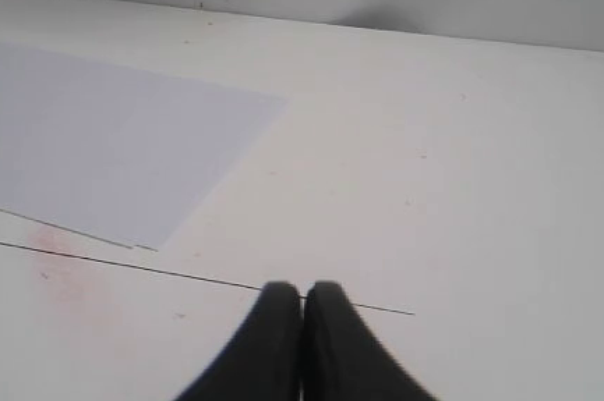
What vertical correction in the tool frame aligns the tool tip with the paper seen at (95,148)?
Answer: down: 0.081 m
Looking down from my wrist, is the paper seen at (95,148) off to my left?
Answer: yes
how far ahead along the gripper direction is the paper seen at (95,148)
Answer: 0.374 m
